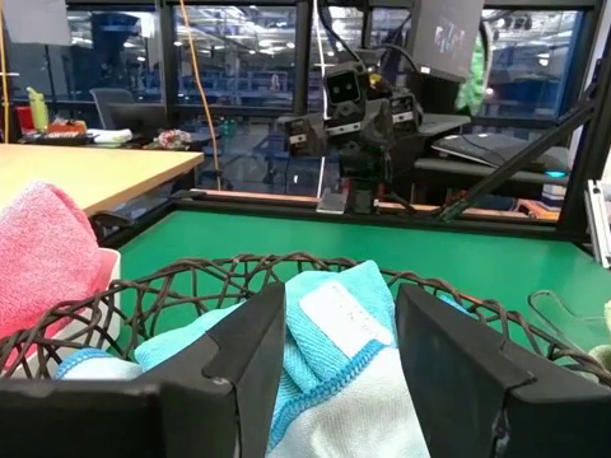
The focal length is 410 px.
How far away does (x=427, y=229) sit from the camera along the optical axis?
0.741m

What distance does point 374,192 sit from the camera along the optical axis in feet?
2.472

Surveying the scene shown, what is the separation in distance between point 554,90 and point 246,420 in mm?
3799

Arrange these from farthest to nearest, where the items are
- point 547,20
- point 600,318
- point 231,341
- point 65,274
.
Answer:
point 547,20
point 600,318
point 65,274
point 231,341

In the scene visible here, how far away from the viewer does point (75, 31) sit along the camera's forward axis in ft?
10.367

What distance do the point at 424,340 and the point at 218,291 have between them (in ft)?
1.405

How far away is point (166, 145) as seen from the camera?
2.004m

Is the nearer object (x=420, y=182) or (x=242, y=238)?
(x=242, y=238)

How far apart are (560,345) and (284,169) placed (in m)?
3.174

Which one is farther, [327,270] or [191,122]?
[191,122]

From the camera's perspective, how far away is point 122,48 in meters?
3.179

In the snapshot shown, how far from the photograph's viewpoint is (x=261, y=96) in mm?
3272

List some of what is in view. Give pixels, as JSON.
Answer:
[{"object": "round black mesh bowl", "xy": [200, 276]}, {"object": "light blue towels", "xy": [326, 327]}]

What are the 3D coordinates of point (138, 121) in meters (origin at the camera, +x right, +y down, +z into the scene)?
(-0.925, -0.594, 2.246)

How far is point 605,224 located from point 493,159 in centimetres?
38.2

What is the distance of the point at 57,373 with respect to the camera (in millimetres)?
210

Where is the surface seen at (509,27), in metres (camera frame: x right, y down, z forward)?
(1.507, -1.491, 3.083)

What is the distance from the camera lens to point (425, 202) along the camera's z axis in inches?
43.47
